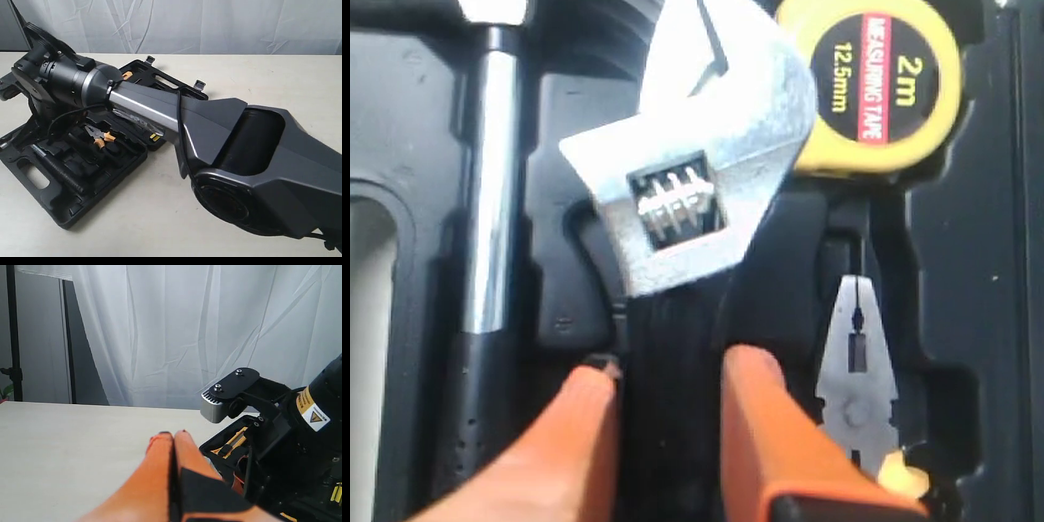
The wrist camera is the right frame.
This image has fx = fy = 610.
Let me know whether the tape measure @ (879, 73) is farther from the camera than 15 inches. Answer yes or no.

No.

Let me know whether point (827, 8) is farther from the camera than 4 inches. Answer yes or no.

Yes.

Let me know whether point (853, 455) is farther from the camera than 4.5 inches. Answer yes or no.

Yes.

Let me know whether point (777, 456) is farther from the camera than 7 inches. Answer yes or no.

No.

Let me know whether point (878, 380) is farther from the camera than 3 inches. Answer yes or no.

Yes.

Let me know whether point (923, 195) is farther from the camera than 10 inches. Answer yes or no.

No.

